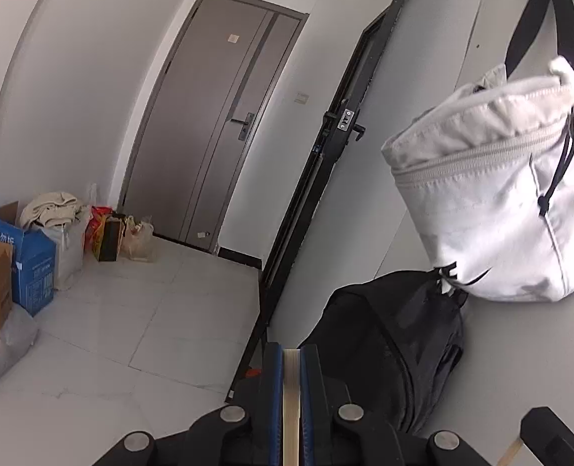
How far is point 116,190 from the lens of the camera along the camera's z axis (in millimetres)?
2113

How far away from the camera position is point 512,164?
174 mm

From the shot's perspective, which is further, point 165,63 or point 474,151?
point 165,63

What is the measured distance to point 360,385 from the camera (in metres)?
0.303

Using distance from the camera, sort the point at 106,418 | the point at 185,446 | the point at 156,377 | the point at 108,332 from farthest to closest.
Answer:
the point at 108,332 → the point at 156,377 → the point at 106,418 → the point at 185,446

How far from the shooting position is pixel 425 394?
0.928ft

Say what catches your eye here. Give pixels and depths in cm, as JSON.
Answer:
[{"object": "black backpack", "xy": [390, 362], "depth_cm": 29.6}, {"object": "grey door", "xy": [219, 127], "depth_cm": 215.0}, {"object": "tiled floor", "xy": [129, 327], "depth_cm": 113.8}, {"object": "white bag", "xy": [505, 202], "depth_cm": 19.9}]

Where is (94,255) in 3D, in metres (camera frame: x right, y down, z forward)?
(-1.113, 0.094, 1.539)

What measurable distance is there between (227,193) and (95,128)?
108.9 cm

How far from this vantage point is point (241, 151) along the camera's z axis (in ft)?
7.235

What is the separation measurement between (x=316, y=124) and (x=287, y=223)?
77.3 centimetres

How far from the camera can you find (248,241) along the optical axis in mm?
2373

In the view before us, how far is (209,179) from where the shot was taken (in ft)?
7.342

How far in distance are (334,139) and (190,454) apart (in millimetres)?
775

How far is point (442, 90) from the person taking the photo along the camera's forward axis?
621mm

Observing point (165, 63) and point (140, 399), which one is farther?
point (165, 63)

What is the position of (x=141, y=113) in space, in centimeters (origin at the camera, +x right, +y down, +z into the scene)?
(-106.6, -92.6, 199.7)

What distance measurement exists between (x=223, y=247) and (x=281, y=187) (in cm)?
64.5
